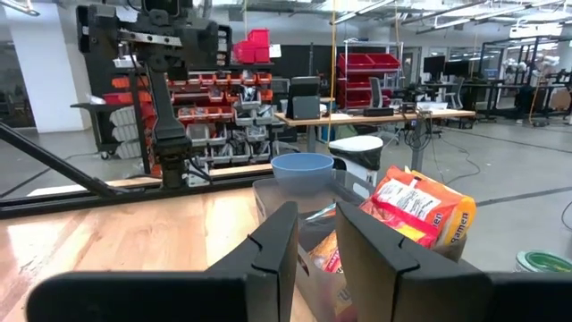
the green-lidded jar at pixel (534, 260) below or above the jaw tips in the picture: Below.
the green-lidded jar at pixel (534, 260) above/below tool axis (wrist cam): Down: 4.1 inches.
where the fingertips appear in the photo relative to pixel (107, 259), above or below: Above.
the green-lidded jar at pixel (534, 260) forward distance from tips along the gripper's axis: 3.9 inches.
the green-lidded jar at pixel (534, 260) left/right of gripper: Right.
